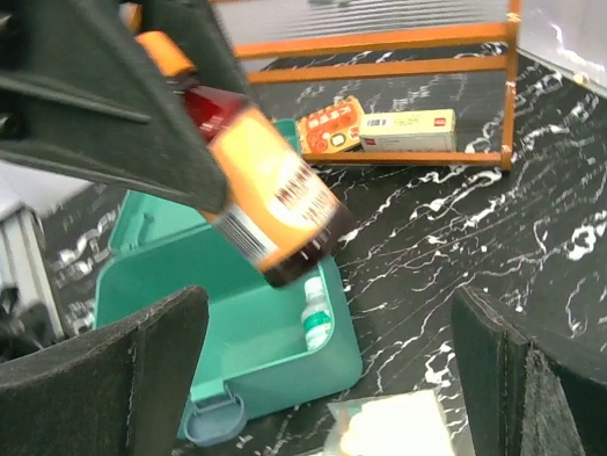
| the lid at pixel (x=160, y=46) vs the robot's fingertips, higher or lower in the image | higher |
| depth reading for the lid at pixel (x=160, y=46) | 15.4 centimetres |
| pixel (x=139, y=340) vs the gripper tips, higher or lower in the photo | lower |
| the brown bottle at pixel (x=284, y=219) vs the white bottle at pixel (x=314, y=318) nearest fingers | the brown bottle |
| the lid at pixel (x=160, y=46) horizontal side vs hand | left |
